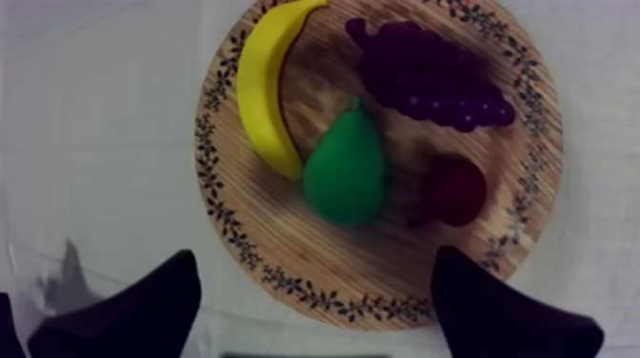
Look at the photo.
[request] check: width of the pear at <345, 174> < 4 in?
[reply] yep
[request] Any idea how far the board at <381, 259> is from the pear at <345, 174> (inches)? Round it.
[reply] They're about 4 in apart.
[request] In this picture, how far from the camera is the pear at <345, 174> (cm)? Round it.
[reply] It's roughly 24 cm from the lens.
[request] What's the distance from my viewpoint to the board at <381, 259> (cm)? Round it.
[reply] It's about 29 cm away.
